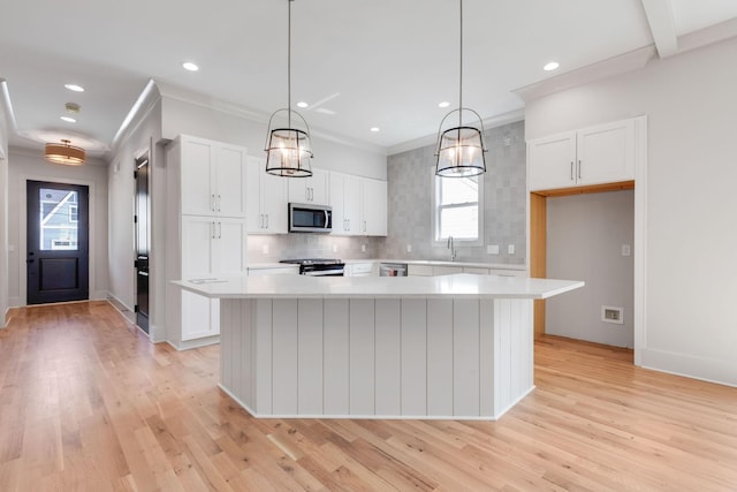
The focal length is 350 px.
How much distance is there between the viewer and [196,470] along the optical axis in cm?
176

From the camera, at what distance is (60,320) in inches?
205

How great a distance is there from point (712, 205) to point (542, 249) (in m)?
1.57

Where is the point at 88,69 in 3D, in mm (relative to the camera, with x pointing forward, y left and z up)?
(3459, 2747, 1726)

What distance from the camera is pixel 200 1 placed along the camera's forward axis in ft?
8.20

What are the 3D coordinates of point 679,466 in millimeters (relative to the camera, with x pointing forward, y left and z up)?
(1796, -1585, -1119)

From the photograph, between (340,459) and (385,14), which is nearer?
(340,459)

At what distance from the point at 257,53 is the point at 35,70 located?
2325 millimetres

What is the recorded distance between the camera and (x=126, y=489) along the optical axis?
1.63 meters

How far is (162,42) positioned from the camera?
297 cm

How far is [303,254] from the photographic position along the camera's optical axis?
546 centimetres

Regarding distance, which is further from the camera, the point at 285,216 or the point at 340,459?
the point at 285,216

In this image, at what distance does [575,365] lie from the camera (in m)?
3.27

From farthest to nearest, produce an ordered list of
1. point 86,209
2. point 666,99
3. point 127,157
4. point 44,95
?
point 86,209 > point 127,157 > point 44,95 > point 666,99

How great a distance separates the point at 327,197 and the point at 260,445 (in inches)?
155

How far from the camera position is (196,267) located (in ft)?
12.7

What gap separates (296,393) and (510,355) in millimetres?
1474

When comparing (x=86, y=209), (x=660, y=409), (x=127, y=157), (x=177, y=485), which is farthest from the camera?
(x=86, y=209)

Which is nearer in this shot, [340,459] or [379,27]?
[340,459]

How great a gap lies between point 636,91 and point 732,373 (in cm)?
253

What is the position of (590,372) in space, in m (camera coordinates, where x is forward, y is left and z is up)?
(3.09, -1.94, -1.11)

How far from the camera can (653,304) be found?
3211 mm

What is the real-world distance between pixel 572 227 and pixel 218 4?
4.09 m
